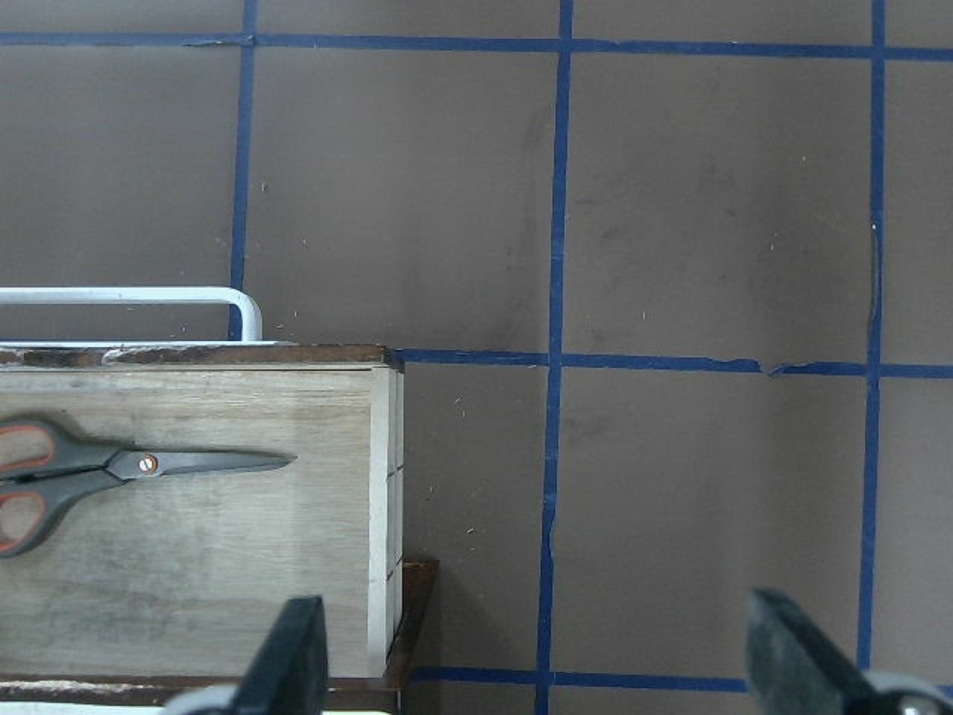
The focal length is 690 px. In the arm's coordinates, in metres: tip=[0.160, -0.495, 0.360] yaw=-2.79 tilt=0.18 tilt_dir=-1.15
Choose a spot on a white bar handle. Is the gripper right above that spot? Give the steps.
White bar handle: pixel (84, 294)
Going straight down, the gripper lands at: (507, 473)
Offset right in the picture: about -0.229 m
Offset up in the picture: about 0.114 m
Picture right, in the arm's axes = (cos(yaw), sin(yaw)) = (cos(-2.79), sin(-2.79)) = (-0.939, -0.344)
Picture up, in the arm's axes = (-sin(yaw), cos(yaw)) = (0.344, -0.939)
Move = offset right * picture right + offset up * picture up = -0.229 * (-0.939, -0.344) + 0.114 * (0.344, -0.939) = (0.254, -0.028) m
Goal = tip + move = (0.160, -0.495) + (0.254, -0.028) = (0.414, -0.523) m
Distance to move = sqrt(0.254^2 + (-0.028)^2) = 0.256 m
Lined up (within 0.02 m)? 0.256 >= 0.02, so no
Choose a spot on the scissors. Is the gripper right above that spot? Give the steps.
Scissors: pixel (51, 468)
Going straight down, the gripper lands at: (507, 473)
Offset right in the picture: about -0.262 m
Offset up in the picture: about 0.018 m
Picture right, in the arm's axes = (cos(yaw), sin(yaw)) = (cos(-2.79), sin(-2.79)) = (-0.939, -0.344)
Picture up, in the arm's axes = (-sin(yaw), cos(yaw)) = (0.344, -0.939)
Move = offset right * picture right + offset up * picture up = -0.262 * (-0.939, -0.344) + 0.018 * (0.344, -0.939) = (0.252, 0.073) m
Goal = tip + move = (0.160, -0.495) + (0.252, 0.073) = (0.412, -0.422) m
Distance to move = sqrt(0.252^2 + 0.073^2) = 0.262 m
Lined up (within 0.02 m)? 0.262 >= 0.02, so no
